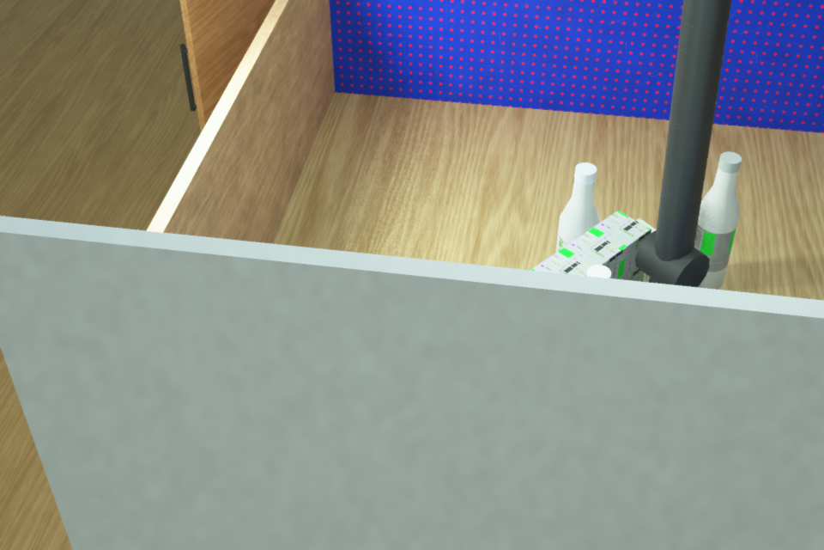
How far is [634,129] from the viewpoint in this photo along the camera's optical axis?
6.698ft

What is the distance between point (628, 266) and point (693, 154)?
25.4cm

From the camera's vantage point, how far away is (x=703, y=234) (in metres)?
1.637

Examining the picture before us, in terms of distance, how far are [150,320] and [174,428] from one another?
0.138 meters

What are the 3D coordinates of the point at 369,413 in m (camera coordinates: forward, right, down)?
(0.955, -0.037, 0.121)

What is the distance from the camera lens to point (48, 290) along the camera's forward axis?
0.921 meters

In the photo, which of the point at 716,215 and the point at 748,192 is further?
the point at 748,192

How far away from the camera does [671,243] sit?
140.9 cm

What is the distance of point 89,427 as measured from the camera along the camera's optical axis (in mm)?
1035

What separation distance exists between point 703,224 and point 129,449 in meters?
0.946

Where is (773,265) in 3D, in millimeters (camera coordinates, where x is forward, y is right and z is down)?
(1745, 578, -16)

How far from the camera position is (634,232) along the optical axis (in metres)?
1.510

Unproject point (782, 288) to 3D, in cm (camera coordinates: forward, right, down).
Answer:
(170.3, 57.8, 2.1)

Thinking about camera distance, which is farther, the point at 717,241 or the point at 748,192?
the point at 748,192

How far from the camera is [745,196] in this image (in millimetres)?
1883

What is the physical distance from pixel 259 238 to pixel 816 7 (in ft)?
3.374

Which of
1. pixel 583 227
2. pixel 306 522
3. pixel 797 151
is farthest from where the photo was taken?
pixel 797 151

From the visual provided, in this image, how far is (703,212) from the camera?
5.316 ft

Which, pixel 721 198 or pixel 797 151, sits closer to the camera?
pixel 721 198

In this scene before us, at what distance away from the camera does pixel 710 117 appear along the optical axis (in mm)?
1279

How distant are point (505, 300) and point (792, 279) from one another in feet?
3.352

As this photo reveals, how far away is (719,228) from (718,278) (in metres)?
0.102

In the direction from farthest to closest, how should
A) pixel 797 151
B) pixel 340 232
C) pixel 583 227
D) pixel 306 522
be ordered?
pixel 797 151 → pixel 340 232 → pixel 583 227 → pixel 306 522
